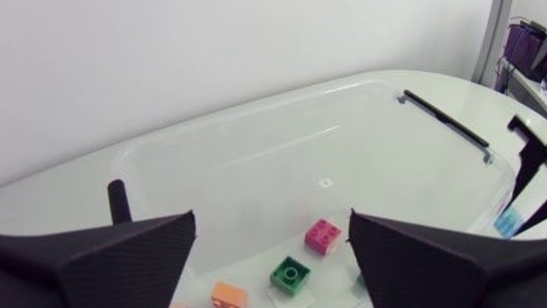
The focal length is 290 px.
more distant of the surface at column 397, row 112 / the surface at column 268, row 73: The surface at column 268, row 73
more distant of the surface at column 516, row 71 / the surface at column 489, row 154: The surface at column 516, row 71
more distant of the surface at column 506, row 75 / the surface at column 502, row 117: The surface at column 506, row 75
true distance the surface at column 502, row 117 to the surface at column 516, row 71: 26 in
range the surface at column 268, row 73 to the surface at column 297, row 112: 15 in
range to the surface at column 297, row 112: 10 in
